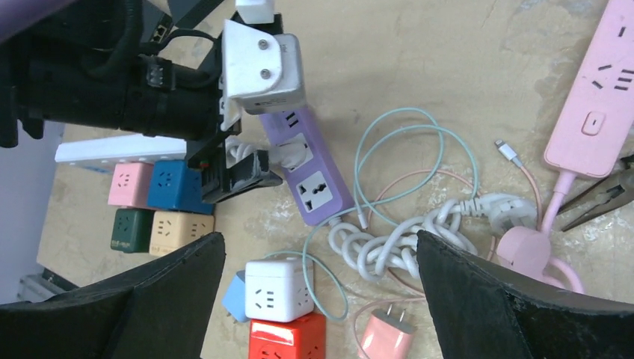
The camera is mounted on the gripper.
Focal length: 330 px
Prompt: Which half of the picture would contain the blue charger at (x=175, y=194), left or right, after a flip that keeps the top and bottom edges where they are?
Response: right

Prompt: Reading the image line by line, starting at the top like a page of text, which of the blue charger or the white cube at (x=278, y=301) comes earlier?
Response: the blue charger

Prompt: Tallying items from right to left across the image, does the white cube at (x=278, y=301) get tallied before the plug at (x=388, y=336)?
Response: no

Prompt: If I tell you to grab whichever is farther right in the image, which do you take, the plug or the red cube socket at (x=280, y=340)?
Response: the plug

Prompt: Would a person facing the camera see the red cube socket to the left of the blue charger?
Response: yes

